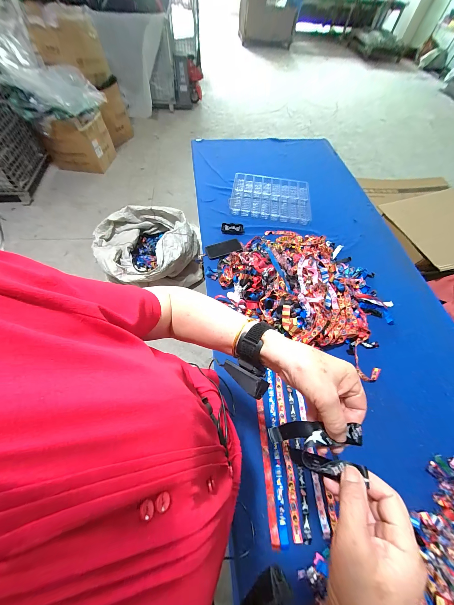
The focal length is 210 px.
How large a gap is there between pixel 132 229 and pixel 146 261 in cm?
31.6

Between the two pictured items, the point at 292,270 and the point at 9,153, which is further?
the point at 9,153

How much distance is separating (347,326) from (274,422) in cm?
42.9

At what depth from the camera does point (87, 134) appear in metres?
1.971

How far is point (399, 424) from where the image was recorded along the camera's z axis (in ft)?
2.264

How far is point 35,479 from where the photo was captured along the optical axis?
12.6 centimetres

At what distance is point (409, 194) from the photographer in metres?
1.947

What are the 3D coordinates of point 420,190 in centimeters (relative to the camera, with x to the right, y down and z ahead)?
(178.8, -103.5, 197.1)

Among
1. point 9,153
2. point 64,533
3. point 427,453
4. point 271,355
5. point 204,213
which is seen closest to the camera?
point 64,533

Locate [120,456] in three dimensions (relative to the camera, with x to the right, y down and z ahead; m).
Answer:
(-0.078, 0.114, 0.158)

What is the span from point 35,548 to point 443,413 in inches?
41.55

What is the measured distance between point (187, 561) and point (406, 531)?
19.8 centimetres

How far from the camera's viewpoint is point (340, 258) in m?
1.013

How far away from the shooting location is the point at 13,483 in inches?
4.72

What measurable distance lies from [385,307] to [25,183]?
2.808m

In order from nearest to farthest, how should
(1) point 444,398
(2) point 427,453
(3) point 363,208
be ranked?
(2) point 427,453, (1) point 444,398, (3) point 363,208

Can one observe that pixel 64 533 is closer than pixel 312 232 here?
Yes

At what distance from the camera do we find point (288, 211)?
3.841ft

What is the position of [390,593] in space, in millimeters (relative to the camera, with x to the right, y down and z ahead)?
(133, 237, 174)

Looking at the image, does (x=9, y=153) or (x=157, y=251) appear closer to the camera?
(x=157, y=251)

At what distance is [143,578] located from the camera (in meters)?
0.140

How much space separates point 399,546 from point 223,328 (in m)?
0.270

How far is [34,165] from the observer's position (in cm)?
193.9
